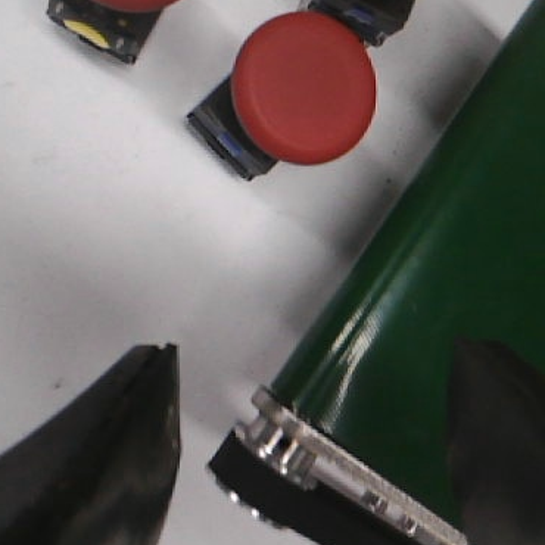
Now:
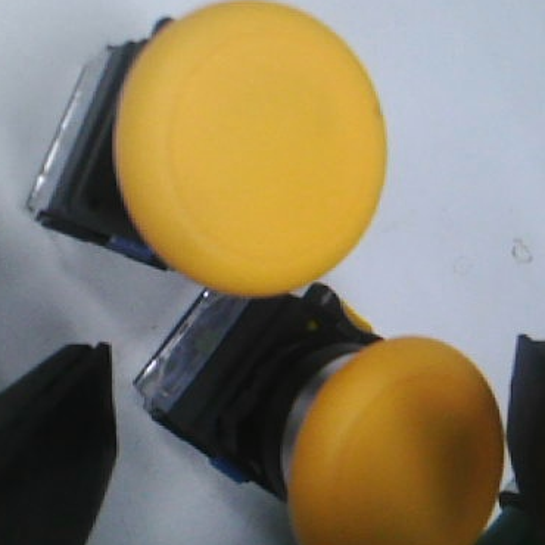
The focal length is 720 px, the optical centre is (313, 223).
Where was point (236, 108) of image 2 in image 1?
out of view
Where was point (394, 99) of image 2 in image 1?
out of view
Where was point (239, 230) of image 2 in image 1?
out of view
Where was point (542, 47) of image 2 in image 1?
out of view
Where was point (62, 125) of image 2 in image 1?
out of view
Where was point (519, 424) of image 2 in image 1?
on the gripper
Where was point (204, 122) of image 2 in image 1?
out of view
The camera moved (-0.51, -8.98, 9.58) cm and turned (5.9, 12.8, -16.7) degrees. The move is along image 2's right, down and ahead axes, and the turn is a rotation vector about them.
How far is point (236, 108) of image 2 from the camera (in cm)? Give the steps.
Same point in image 1: out of view, so can't triangulate
Depth by eye ≈ 9.1 cm
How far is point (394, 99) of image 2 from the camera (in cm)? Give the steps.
Same point in image 1: out of view, so can't triangulate
Depth by eye ≈ 19.4 cm
